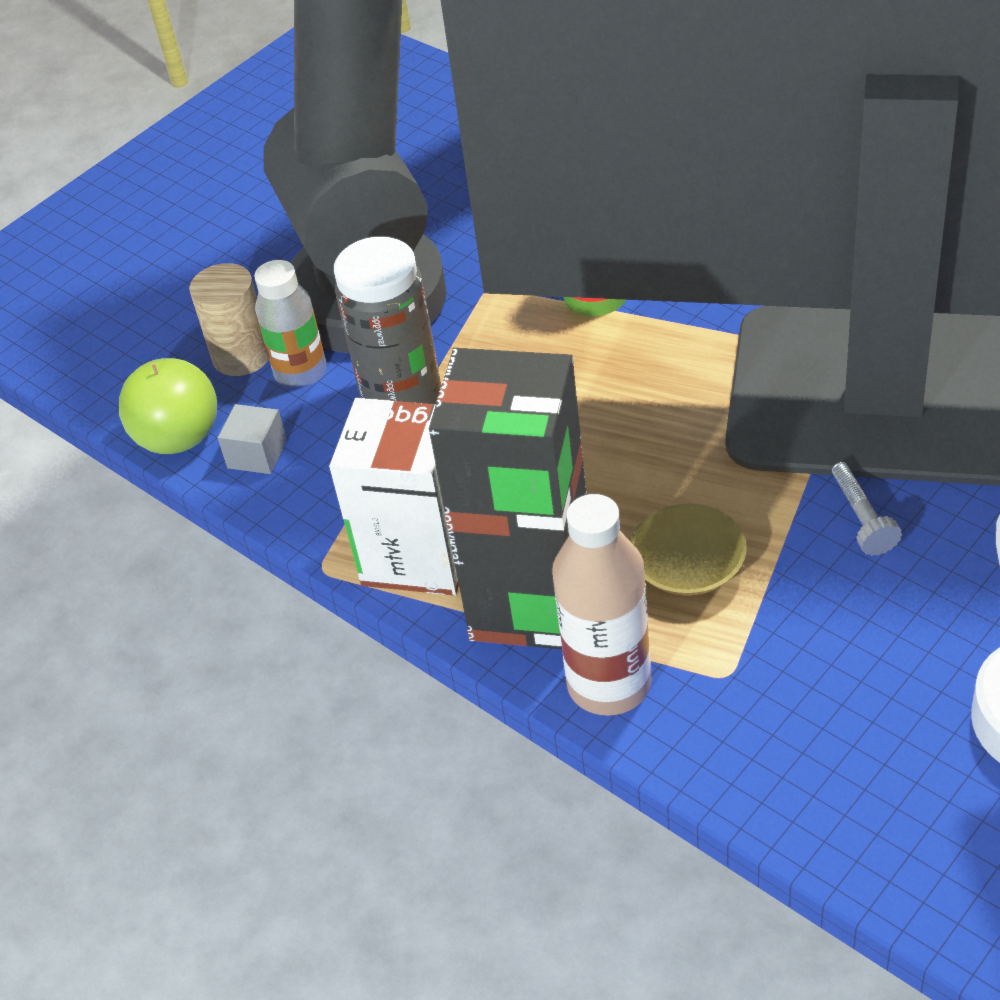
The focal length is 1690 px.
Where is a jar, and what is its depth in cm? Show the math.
Position in the image: (387, 321)
Opposite edges: (344, 331), (428, 315)
Apparent span = sqrt((428 - 344)**2 + (331 - 315)**2) = 86 px
Real span ~ 6.1 cm
Depth = focal length * real span / apparent span = 1690 * 6.1 / 86 = 119.9 cm
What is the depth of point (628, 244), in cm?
117.3
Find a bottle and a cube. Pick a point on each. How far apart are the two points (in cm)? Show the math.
Bottle: pixel (288, 326), depth ~ 126.6 cm
Cube: pixel (252, 439), depth ~ 122.9 cm
Gap across the image ~ 8.9 cm
Depth gap = 126.6 - 122.9 = 3.7 cm
Straight-line distance = sqrt(gap across the image**2 + depth gap**2) = sqrt(8.9**2 + 3.7**2) = 9.6 cm
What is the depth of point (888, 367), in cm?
117.9
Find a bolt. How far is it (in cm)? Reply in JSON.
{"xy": [874, 526], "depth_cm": 112.4}
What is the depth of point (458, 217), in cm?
143.3
